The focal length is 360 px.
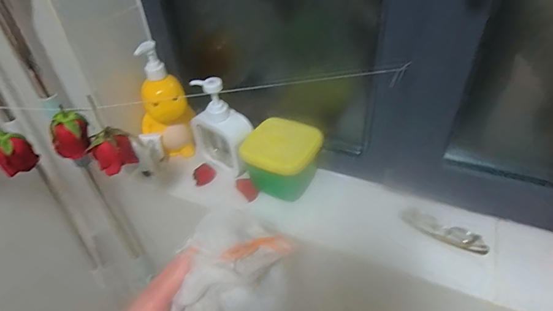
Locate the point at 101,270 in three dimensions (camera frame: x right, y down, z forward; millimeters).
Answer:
(-457, 300, 933)

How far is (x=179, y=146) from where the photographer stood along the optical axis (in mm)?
685

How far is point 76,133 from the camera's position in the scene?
40.8 cm

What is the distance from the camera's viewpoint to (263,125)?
23.46 inches

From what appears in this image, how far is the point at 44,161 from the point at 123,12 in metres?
0.377

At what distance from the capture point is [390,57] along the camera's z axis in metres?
0.460

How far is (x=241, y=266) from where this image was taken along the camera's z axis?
353mm

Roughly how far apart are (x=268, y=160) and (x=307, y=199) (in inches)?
4.37

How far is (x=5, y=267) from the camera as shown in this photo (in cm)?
83.9

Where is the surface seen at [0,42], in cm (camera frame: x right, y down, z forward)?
(-46.5, -19.1, 60.3)

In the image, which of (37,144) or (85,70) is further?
(37,144)

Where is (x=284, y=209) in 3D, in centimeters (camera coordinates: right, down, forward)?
(1.4, 9.1, 60.1)

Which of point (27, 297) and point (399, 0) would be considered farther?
point (27, 297)

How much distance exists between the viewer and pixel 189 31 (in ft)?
2.125

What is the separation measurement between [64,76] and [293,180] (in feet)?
1.293

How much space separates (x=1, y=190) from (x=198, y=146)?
1.485 feet

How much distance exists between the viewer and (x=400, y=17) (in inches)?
16.87

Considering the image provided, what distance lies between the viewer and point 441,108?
46.1cm

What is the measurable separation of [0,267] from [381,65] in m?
0.942

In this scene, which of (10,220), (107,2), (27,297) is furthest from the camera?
(27,297)

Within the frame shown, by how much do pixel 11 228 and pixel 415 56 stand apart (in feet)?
2.965

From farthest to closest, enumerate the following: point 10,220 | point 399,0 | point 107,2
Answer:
point 10,220
point 107,2
point 399,0

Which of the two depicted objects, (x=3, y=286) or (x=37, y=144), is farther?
(x=3, y=286)
